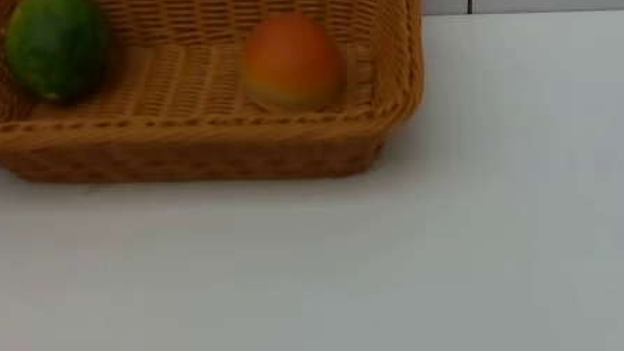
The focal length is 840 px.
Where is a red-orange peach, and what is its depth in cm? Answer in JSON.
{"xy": [291, 62], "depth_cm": 54.1}
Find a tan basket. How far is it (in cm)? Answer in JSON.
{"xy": [210, 3], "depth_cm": 61.7}
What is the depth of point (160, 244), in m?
0.508
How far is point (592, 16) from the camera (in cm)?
66.8
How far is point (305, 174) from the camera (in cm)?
54.0
